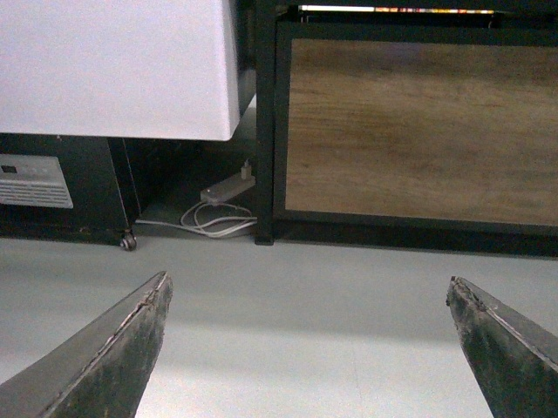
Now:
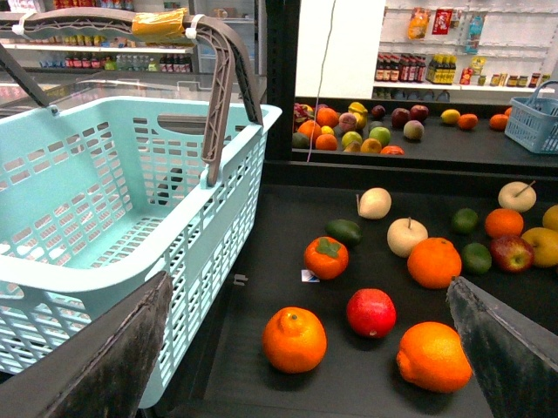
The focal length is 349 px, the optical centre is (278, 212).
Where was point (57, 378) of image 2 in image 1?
on the gripper
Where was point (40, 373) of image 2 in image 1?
on the gripper
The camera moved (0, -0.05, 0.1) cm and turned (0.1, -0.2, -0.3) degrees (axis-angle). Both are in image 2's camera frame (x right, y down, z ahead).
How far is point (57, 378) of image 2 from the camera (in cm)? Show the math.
Match in image 1: it moves with the camera, so can't triangulate
Depth ~ 6.1 cm
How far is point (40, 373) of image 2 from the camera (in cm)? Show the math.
Match in image 1: it moves with the camera, so can't triangulate
Depth ~ 6.3 cm
